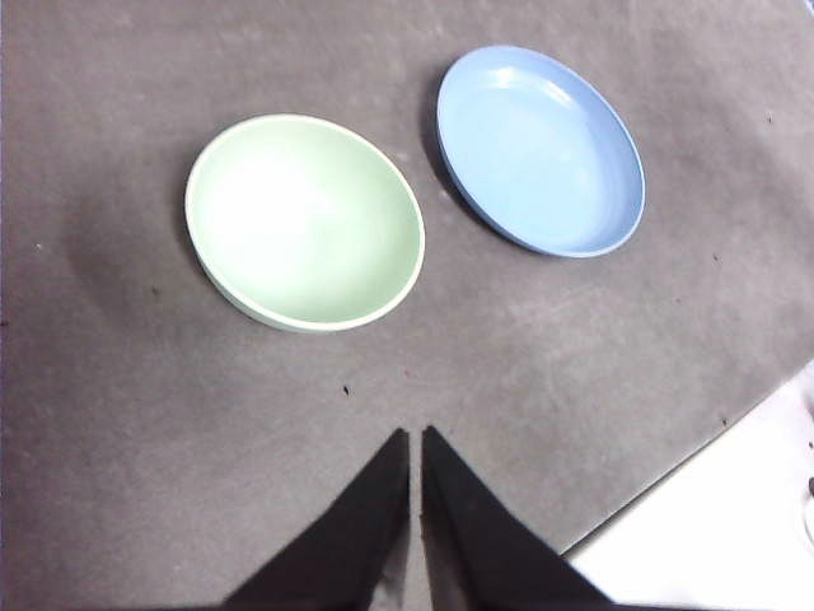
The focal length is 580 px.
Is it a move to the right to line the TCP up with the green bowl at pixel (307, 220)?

no

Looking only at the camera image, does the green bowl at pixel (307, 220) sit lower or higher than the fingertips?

higher

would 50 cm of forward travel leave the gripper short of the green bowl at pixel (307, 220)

no

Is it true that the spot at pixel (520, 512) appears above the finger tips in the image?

no

